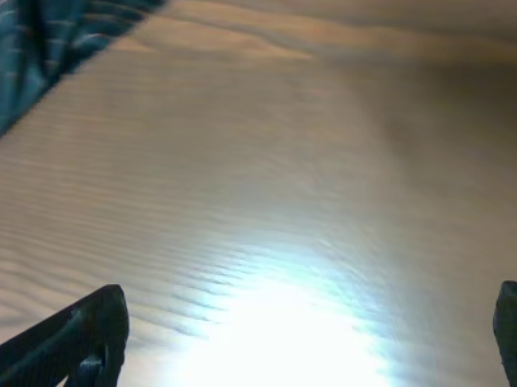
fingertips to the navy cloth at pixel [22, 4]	12.2 inches.
